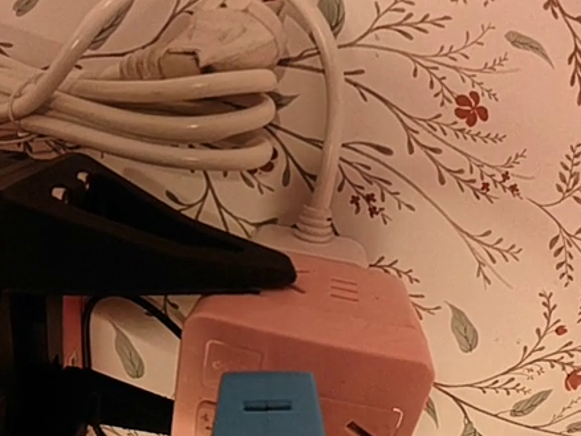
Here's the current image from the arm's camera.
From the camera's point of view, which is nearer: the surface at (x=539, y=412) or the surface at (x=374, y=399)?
surface at (x=374, y=399)

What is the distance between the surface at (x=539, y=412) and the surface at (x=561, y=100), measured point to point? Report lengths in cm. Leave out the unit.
15.1

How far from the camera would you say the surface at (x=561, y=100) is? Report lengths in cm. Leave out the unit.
16.5

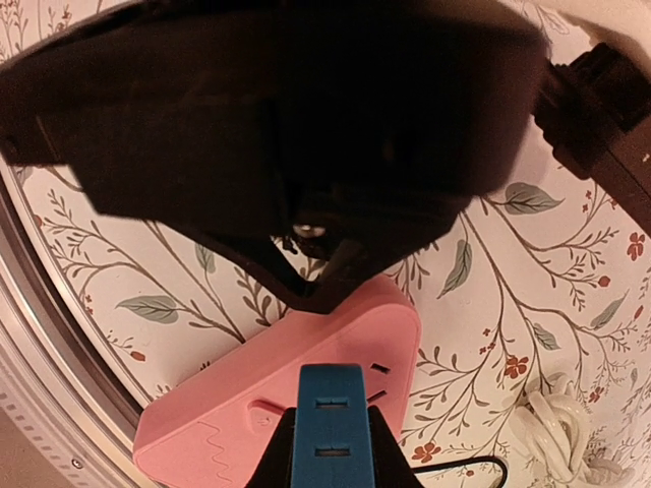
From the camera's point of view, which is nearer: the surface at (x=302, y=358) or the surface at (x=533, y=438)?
surface at (x=302, y=358)

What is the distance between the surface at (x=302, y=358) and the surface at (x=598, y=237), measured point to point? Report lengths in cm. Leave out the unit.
15.1

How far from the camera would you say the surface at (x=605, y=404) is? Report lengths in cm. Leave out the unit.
17.1

